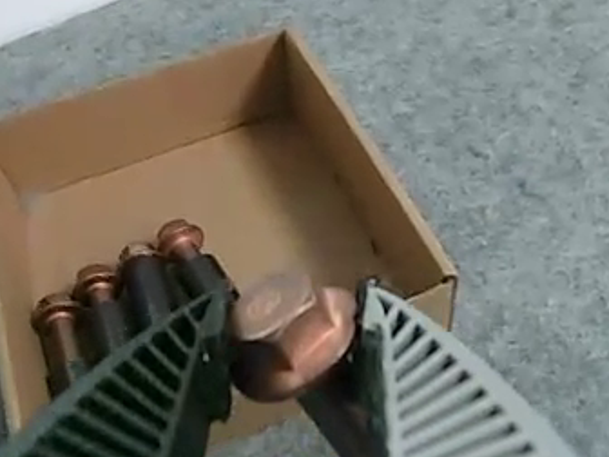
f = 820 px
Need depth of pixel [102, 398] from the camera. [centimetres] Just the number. 10.4
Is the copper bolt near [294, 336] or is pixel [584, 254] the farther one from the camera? pixel [584, 254]
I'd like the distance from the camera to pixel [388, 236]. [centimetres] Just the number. 32.6
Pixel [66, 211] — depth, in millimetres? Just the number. 376
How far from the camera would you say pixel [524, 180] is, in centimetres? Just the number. 36.8
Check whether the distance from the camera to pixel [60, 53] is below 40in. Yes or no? Yes.
